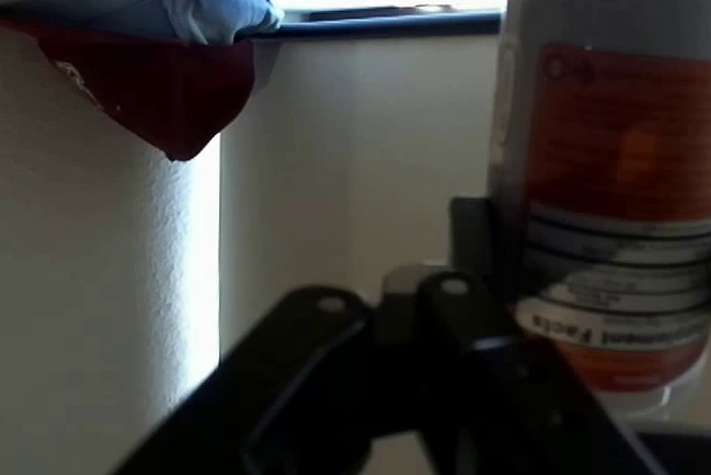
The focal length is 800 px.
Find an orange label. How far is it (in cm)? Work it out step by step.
Location: (641, 116)
Opposite edges: (612, 390), (648, 56)
Apparent span = √((648 - 612)² + (390 - 56)²) = 336 px
Actual span ≈ 6.1 cm
Depth = focal length × actual span / apparent span = 800 × 6.1 / 336 = 14.5 cm
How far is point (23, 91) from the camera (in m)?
0.768
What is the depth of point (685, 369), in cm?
15.1
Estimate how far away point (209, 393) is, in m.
0.097
